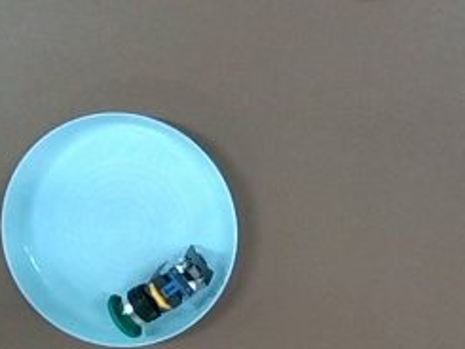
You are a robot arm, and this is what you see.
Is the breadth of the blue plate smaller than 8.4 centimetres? nope
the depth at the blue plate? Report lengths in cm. 58.1 centimetres
